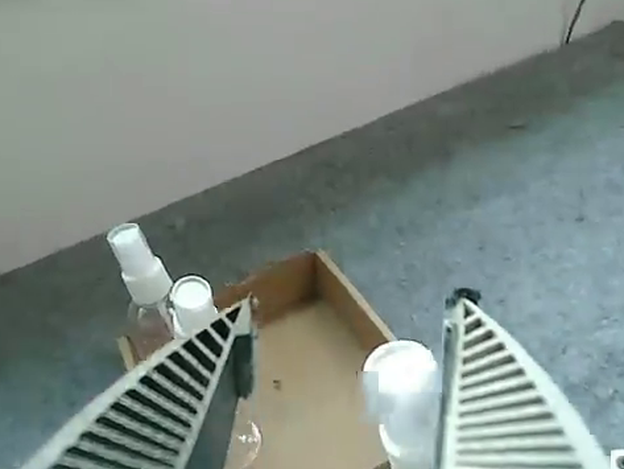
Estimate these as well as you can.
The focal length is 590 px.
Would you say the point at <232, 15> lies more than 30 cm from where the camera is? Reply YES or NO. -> YES.
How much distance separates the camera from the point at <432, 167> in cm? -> 55.8 cm.
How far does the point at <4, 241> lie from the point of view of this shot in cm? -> 48.5 cm.
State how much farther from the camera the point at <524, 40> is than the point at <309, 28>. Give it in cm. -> 15.7 cm.
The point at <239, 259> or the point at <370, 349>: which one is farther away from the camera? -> The point at <239, 259>.
